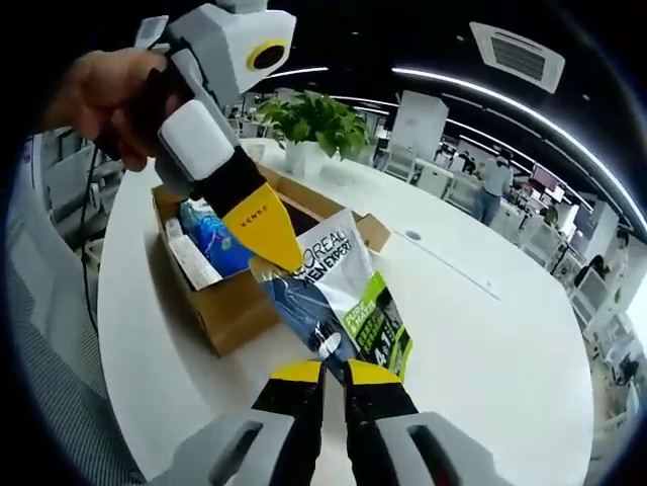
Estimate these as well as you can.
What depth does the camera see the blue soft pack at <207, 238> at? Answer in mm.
I'd say 247 millimeters.

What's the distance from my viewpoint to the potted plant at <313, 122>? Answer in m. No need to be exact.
Depth: 0.55 meters.

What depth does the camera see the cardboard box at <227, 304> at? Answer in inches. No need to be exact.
About 6 inches from the camera.

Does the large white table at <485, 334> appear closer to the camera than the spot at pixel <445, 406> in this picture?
Nope

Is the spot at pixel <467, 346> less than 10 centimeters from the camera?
Nope

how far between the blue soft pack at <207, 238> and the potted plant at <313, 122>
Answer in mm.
Looks like 507 millimeters.

